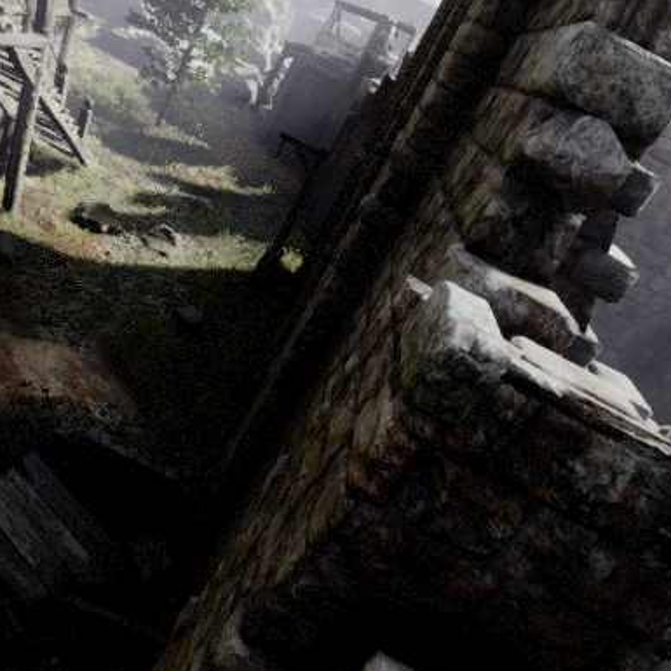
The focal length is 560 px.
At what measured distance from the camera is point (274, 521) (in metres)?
3.02

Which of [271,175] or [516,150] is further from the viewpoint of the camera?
[271,175]

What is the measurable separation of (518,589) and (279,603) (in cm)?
93

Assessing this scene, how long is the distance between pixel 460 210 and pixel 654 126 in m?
1.22

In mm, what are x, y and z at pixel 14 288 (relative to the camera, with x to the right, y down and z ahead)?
(-7616, -1116, 12154)

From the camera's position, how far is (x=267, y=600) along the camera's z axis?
2.42 meters

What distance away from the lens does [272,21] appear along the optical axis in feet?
136

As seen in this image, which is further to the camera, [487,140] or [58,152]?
[58,152]

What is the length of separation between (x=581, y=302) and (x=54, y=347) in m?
10.1

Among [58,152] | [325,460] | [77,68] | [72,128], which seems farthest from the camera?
[77,68]

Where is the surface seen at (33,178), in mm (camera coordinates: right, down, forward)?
(-9469, -4929, 15988)

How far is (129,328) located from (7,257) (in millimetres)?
3512

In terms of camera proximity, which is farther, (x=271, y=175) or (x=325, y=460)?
(x=271, y=175)

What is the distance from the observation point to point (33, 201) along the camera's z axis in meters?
15.3

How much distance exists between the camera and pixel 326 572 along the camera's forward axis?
2270 millimetres

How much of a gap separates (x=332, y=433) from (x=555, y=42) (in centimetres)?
302

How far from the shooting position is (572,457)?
6.33ft

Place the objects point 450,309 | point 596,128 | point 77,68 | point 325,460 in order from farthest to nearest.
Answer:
point 77,68, point 596,128, point 325,460, point 450,309

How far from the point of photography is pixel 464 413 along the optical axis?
186 centimetres

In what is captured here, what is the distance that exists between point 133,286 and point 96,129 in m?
10.6

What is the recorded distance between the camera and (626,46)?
3.48 metres

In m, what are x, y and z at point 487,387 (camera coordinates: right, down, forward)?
(0.44, 0.15, 1.81)

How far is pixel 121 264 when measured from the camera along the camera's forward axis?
1520 centimetres
